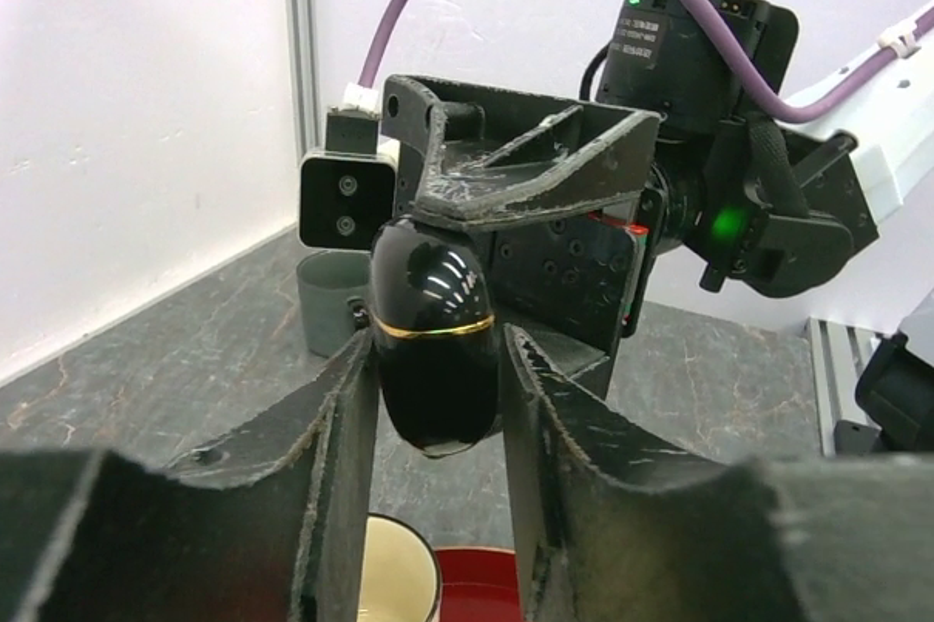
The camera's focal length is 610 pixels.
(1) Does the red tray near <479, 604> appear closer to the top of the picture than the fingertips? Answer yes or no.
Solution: no
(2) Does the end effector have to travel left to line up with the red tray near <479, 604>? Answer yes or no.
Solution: no
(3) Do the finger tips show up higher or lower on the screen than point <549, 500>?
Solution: higher
